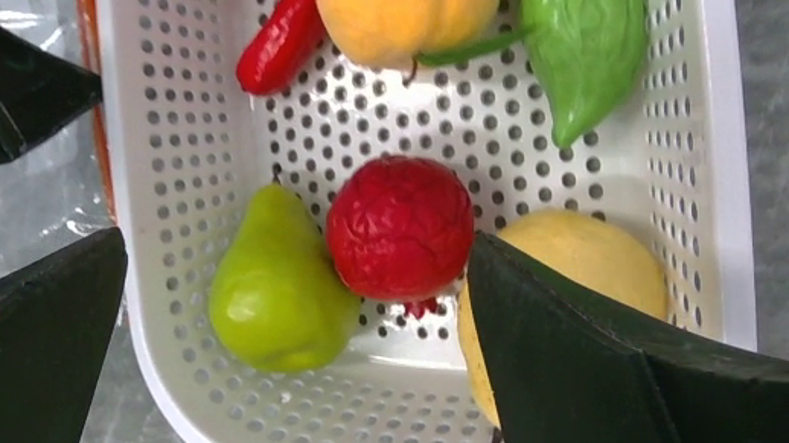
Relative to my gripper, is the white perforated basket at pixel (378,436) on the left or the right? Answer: right
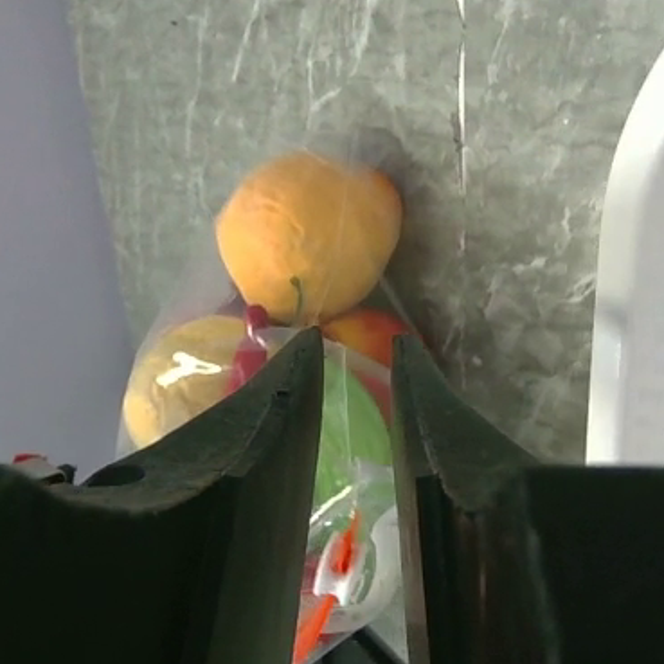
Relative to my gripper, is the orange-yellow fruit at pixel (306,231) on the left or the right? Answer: left
